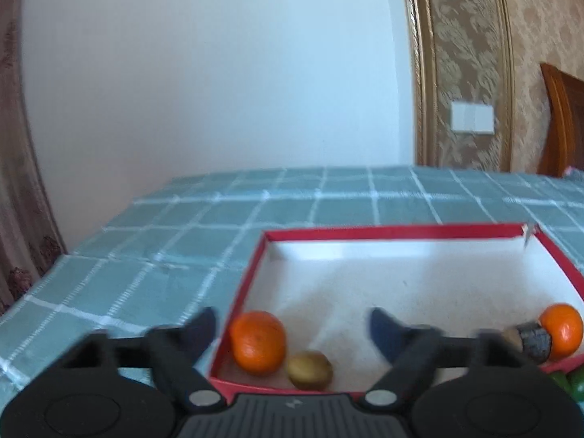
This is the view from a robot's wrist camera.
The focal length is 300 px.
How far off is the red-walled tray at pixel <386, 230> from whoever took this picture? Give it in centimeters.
Approximately 30.0 centimeters.

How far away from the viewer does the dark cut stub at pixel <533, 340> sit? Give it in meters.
I'd estimate 0.145 meters.

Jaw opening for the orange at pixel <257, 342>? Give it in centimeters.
I'd estimate 3.6 centimeters.

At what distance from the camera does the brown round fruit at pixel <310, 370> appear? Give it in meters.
Roughly 0.164 meters from the viewpoint.

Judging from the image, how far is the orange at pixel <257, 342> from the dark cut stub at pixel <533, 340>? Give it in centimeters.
Roughly 18.5 centimeters in a straight line.

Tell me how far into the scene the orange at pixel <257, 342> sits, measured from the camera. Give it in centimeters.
Roughly 17.7 centimeters.

